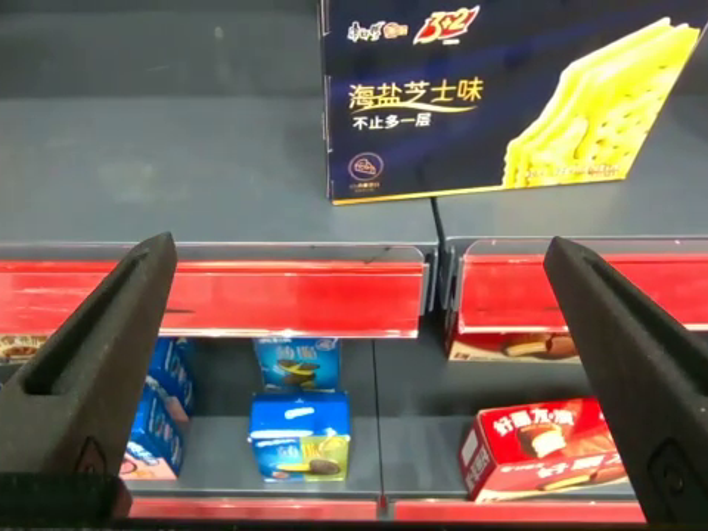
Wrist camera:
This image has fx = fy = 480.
1. Which object, the spot at pixel (25, 130) or the spot at pixel (524, 509), has more distance to the camera? Return JSON.
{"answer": "spot at pixel (524, 509)"}
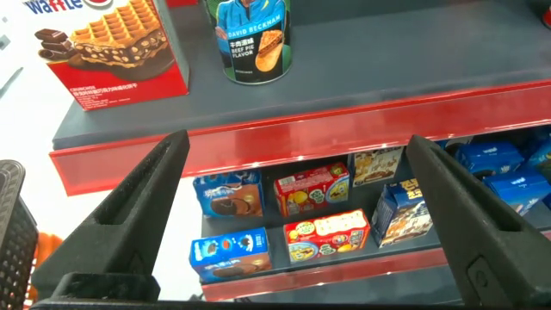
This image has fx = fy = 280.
2. Which object, the spot at pixel (362, 163) or the spot at pixel (515, 242), has more distance to the camera? Return JSON.
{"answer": "spot at pixel (362, 163)"}
